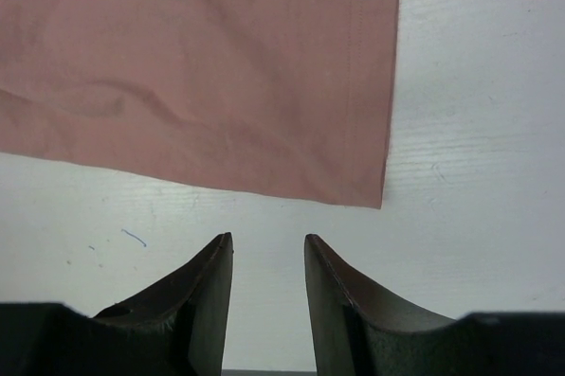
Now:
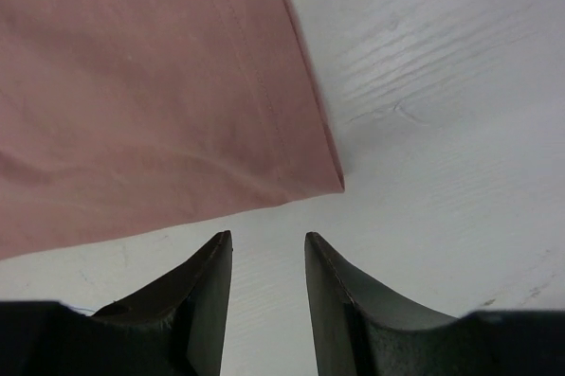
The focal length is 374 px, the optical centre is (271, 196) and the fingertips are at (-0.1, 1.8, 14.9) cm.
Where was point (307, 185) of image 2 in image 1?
[358, 196]
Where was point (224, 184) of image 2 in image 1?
[299, 174]
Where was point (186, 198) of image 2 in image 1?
[266, 175]
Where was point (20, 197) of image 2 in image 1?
[149, 129]
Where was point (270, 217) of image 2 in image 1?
[318, 211]
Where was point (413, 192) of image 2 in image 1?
[425, 230]
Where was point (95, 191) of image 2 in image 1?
[205, 146]
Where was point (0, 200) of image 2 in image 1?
[134, 125]
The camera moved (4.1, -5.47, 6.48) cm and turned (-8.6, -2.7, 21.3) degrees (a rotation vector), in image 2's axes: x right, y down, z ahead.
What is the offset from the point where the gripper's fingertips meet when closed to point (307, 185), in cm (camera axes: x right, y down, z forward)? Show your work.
Match in image 1: (358, 196)
Lens distortion: small
Corrected for the turn = (358, 196) rotated by (8.6, 2.7, -21.3) degrees = (361, 104)
Parallax in y = 104 − 185 = -81 px
Pixels from centre = 104 − 196 = -92 px
Depth = (focal length × move down − pixels from centre × move ahead) / parallax = (374 × (-5.47) − (-92) × 6.48) / (-81) = (-2045.78 − (-596.16)) / (-81) = -1449.62 / (-81) = 17.9 cm
Right of the camera = (x − centre x) × depth / focal length = (307 − 271) × 17.9 / 374 = 1.7 cm
Down from the camera = (y − centre y) × depth / focal length = (185 − 196) × 17.9 / 374 = -0.5 cm
Offset = (right, down, depth) − fingertips = (1.7, -0.5, 17.9) − (-0.1, 1.8, 14.9) = (1.8, -2.3, 3.0) cm
If I closed now, would that point be between the fingertips? no
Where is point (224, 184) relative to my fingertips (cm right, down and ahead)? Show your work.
Match in image 1: (299, 174)
Lens distortion: small
Corrected for the turn = (299, 174) rotated by (8.6, 2.7, -21.3) degrees = (297, 106)
Parallax in y = 106 − 184 = -78 px
Pixels from centre = 106 − 196 = -90 px
Depth = (focal length × move down − pixels from centre × move ahead) / parallax = (374 × (-5.47) − (-90) × 6.48) / (-78) = (-2045.78 − (-583.2)) / (-78) = -1462.58 / (-78) = 18.8 cm
Right of the camera = (x − centre x) × depth / focal length = (224 − 271) × 18.8 / 374 = -2.4 cm
Down from the camera = (y − centre y) × depth / focal length = (184 − 196) × 18.8 / 374 = -0.6 cm
Offset = (right, down, depth) − fingertips = (-2.4, -0.6, 18.8) − (-0.1, 1.8, 14.9) = (-2.3, -2.4, 3.9) cm
If I closed now, would that point be between the fingertips? no
